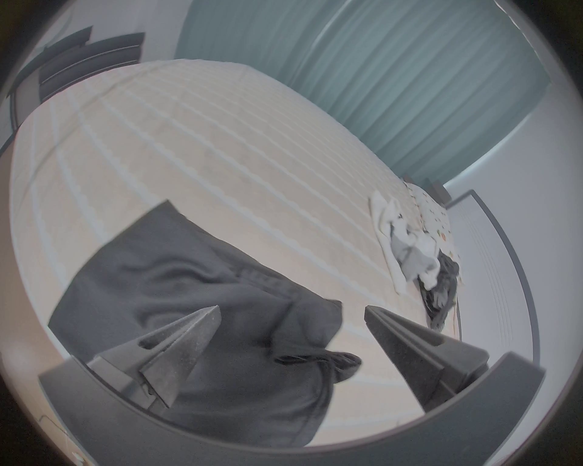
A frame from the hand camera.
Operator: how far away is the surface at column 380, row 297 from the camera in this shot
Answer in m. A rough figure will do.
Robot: about 0.29 m
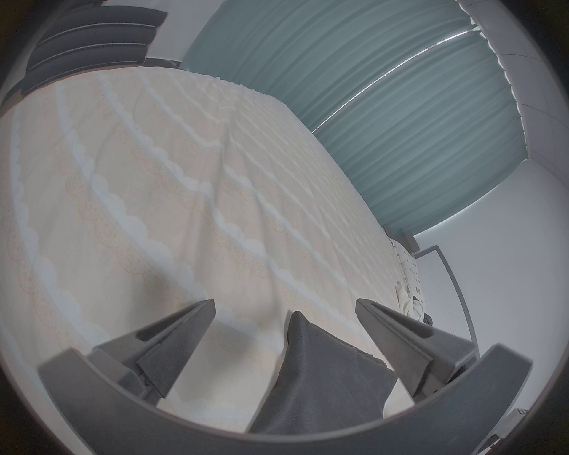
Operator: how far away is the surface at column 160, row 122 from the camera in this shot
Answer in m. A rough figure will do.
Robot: about 0.14 m
